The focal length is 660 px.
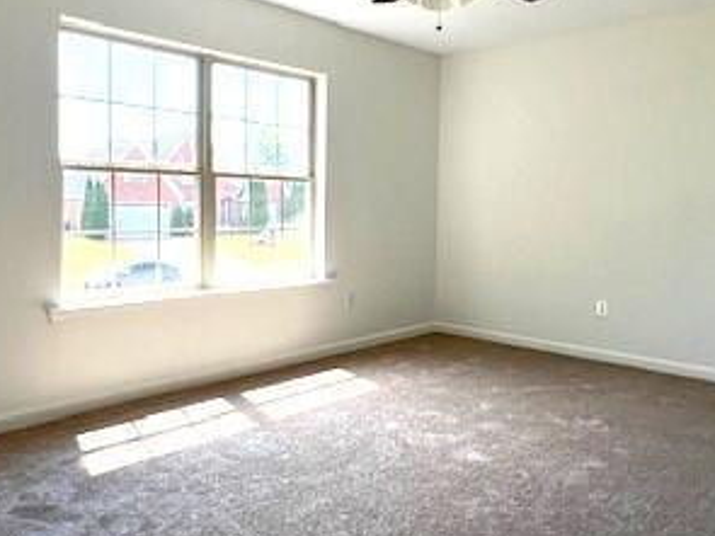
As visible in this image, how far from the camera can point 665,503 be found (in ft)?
8.75

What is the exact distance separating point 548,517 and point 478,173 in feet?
11.7

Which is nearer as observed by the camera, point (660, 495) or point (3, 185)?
point (660, 495)

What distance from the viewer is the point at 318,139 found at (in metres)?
4.96

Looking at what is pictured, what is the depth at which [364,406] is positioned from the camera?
3.92 metres

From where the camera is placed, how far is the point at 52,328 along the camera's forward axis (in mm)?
3691

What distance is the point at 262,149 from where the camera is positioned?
15.4ft

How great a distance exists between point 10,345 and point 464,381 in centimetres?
265

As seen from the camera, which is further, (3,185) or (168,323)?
(168,323)

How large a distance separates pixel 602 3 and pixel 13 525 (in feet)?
14.0

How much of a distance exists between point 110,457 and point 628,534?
2.27 meters

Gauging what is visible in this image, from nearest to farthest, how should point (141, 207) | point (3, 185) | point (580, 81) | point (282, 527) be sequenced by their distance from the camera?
point (282, 527)
point (3, 185)
point (141, 207)
point (580, 81)

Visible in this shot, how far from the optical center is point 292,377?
4530mm

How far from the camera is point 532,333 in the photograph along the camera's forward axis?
17.7 ft

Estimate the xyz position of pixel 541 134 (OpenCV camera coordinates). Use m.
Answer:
(1.50, -1.09, 5.18)

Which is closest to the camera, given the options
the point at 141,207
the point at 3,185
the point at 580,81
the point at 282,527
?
the point at 282,527

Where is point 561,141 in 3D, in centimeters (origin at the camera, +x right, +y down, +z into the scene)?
(162, -101, 507)

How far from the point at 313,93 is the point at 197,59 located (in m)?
0.99

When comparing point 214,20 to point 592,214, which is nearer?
point 214,20

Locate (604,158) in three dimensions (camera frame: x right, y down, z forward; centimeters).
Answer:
(187, -84, 483)

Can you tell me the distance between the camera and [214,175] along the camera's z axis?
4365 mm

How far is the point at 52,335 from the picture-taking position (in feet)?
12.1

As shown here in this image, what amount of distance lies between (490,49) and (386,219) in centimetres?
170
